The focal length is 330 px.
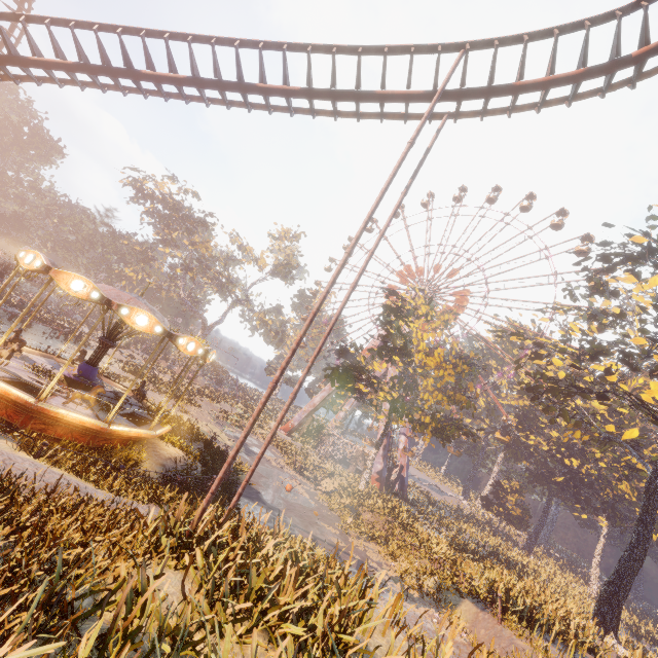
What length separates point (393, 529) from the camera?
22406mm

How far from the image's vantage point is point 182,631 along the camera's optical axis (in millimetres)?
4168

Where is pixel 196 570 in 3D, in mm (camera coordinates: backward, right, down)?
(-6770, -2718, 4961)

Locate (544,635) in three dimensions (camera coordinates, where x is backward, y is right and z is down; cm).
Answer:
(-1480, 969, 1380)

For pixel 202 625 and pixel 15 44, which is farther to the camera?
pixel 15 44

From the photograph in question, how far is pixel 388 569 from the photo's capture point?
1750 cm

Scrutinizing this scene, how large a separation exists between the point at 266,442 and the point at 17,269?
1030 cm

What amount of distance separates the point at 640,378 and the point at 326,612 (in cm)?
2494

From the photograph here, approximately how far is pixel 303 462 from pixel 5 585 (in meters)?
27.6

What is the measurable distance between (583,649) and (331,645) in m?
16.6

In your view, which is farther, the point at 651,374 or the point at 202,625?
the point at 651,374

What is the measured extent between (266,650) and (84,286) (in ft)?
34.4

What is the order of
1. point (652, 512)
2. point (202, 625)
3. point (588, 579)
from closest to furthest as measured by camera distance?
1. point (202, 625)
2. point (652, 512)
3. point (588, 579)

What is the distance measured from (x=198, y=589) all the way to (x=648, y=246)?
32.5m

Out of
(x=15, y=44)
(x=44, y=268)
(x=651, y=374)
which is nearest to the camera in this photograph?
(x=44, y=268)

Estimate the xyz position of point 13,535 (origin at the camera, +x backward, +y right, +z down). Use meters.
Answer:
(-4.95, -4.74, 3.10)

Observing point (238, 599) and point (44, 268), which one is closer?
point (238, 599)

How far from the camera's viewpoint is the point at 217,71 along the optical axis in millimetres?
12320

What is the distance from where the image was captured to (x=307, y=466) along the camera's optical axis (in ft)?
97.7

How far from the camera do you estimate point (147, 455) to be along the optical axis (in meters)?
12.1

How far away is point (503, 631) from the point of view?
43.0 feet

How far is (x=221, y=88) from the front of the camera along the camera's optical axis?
490 inches

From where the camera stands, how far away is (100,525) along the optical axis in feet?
20.1
